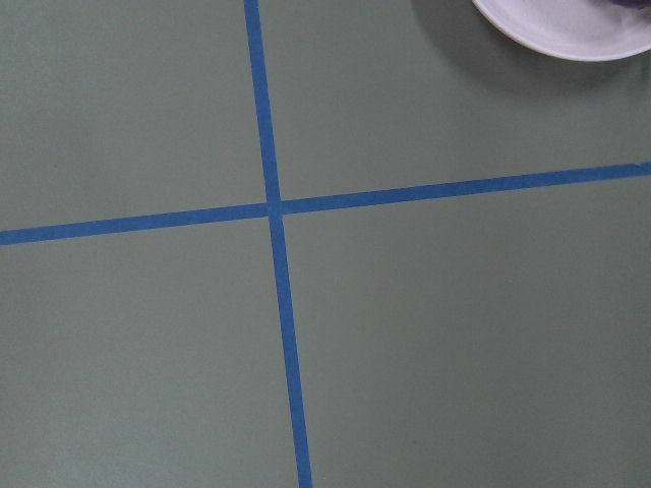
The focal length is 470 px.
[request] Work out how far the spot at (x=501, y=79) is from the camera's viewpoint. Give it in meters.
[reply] The camera is 0.339 meters from the spot at (x=501, y=79).
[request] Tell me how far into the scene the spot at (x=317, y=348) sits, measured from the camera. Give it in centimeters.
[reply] Roughly 34.9 centimeters.
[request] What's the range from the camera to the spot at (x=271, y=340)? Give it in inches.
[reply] Estimated at 13.7 inches.
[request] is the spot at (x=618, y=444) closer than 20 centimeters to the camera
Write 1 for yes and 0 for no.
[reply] 0
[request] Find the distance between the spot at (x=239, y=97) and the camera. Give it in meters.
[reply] It's roughly 0.336 meters from the lens.
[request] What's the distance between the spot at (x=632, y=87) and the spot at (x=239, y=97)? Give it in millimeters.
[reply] About 284 millimeters, straight-line.
